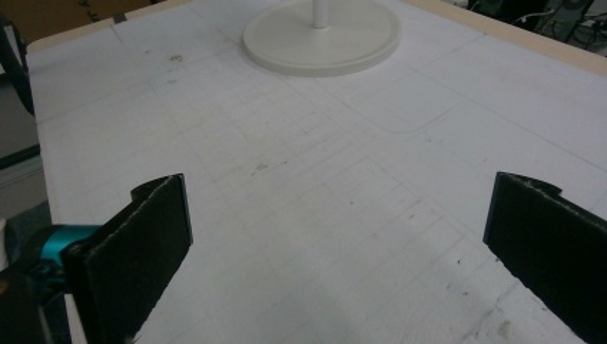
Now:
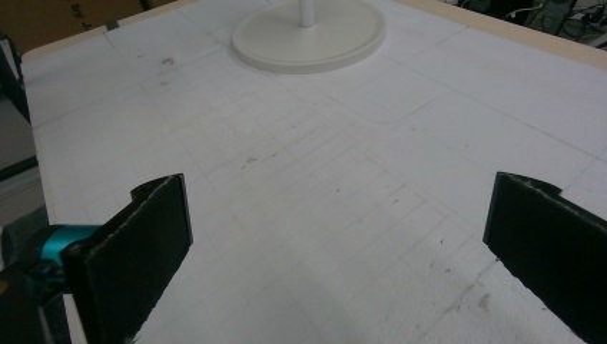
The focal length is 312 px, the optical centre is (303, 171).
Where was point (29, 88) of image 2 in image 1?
[33, 77]
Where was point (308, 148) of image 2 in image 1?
[320, 156]
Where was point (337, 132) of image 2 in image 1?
[350, 140]
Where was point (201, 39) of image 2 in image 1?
[210, 36]
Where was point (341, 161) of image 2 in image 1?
[355, 171]
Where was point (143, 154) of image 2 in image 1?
[150, 155]
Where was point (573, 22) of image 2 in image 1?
[584, 29]
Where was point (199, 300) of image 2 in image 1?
[207, 314]
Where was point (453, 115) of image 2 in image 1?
[470, 127]
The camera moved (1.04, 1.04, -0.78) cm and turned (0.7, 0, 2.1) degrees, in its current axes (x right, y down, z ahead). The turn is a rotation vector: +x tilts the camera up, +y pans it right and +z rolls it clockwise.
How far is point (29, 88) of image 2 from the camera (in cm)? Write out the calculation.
In image 1: (33, 77)
Lens distortion: small
Corrected for the turn = (33, 77) rotated by (-0.7, 0, -2.1) degrees = (31, 91)
Parallax in y = 91 - 88 = 3 px, too small to triangulate
Estimated depth ≈ 40.7 cm
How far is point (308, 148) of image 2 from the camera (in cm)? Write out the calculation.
In image 1: (320, 156)
Lens distortion: small
Corrected for the turn = (320, 156) rotated by (-0.7, 0, -2.1) degrees = (320, 159)
Parallax in x = 320 - 308 = 12 px
Pixels from centre = 320 - 303 = 17 px
Depth = (focal length * move right - pixels from centre * move ahead) / parallax = (312 * 1.04 - 17 * (-0.78)) / 12 = (324.48 - (-13.26)) / 12 = 337.74 / 12 = 28.1 cm
